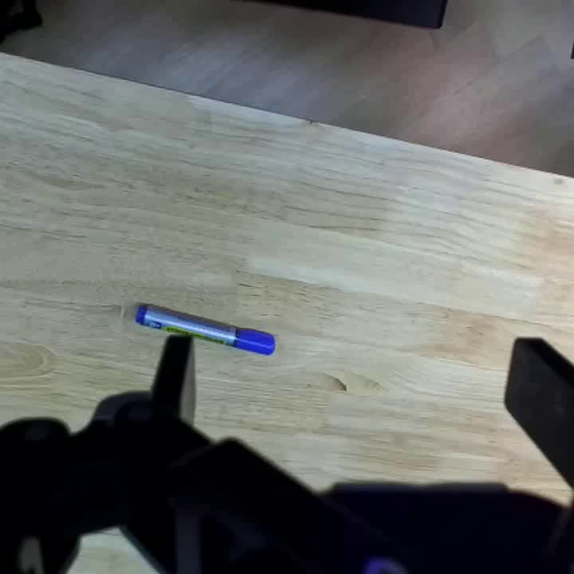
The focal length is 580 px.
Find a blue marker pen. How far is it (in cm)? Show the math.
Location: (155, 317)
Endpoints: (135, 312), (274, 345)
Size in pixels = √((274 − 135)² + (345 − 312)²) = 143 px
Real size ≈ 12.8 cm
Depth = focal length × real size ÷ size in pixels = 580 × 12.8 ÷ 143 = 51.9 cm
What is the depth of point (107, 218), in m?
0.496
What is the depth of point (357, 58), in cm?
130.2
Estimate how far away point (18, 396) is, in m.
0.546
